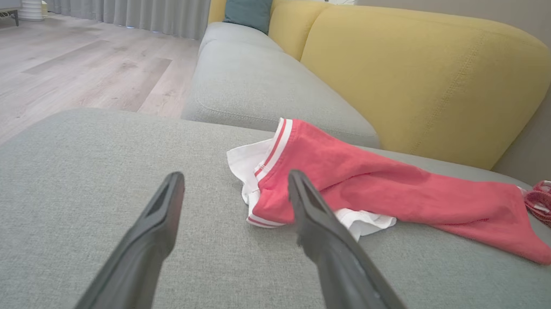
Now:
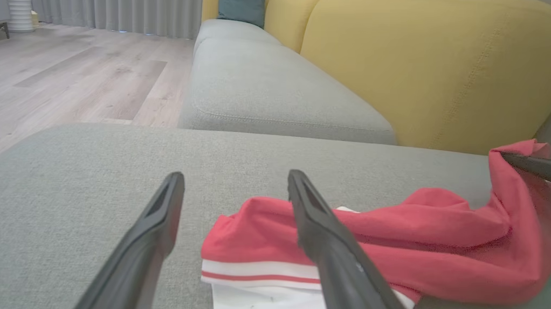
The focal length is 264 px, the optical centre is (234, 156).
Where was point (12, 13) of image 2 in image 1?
[23, 1]
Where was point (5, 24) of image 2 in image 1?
[15, 12]
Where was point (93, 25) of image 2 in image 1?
[101, 19]
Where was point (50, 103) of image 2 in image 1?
[57, 91]
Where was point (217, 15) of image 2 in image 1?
[223, 19]
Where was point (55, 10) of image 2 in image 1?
[64, 1]
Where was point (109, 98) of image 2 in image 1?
[114, 90]
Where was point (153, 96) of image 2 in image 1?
[157, 92]
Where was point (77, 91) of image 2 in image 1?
[83, 82]
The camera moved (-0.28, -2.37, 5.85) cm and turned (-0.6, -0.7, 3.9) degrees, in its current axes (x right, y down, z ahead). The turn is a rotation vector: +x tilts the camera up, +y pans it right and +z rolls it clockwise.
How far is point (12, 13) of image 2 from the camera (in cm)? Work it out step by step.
In image 1: (23, 1)
Lens distortion: too large to triangulate
Depth: about 241.2 cm
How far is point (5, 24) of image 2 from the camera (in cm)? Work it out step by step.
In image 1: (15, 12)
Lens distortion: too large to triangulate
Depth: about 228.4 cm
